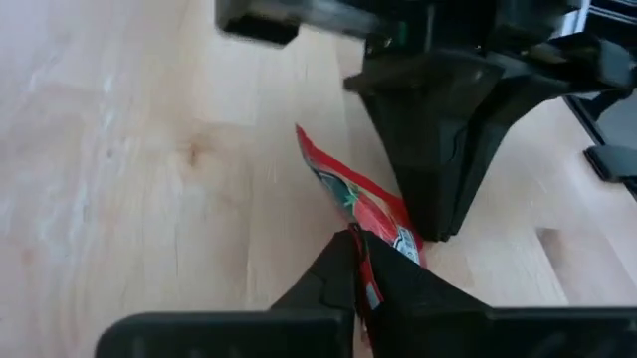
Comparing the point at column 211, row 44 with the point at column 475, row 100, the object at greater depth is the point at column 211, row 44.
The Euclidean distance from the point at column 211, row 44 to the point at column 28, row 144 measures 0.098 metres.
As for the point at column 28, row 144 and the point at column 318, row 324, the farther away is the point at column 28, row 144.
The direct distance between the point at column 475, row 100 and the point at column 318, row 324 works out to 0.122 metres.
Between the point at column 560, row 144 and the point at column 179, row 169, the more distant from the lens is the point at column 560, row 144.
